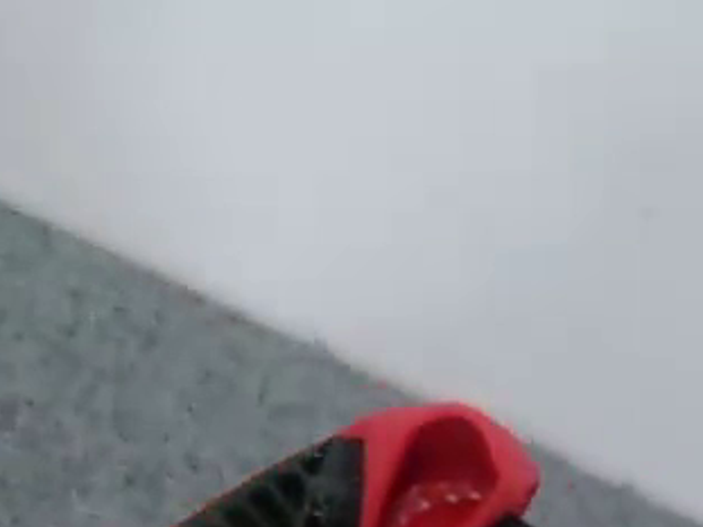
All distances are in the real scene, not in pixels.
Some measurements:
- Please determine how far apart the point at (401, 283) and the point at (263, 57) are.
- 0.107 m
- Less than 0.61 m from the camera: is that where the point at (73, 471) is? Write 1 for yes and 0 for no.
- 1
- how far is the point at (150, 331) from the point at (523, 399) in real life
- 0.158 m
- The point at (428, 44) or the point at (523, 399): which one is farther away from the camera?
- the point at (523, 399)
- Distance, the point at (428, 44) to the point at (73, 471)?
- 0.188 m
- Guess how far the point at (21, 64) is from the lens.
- 0.388 m
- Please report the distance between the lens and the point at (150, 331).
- 0.404 m
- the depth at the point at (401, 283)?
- 0.411 m
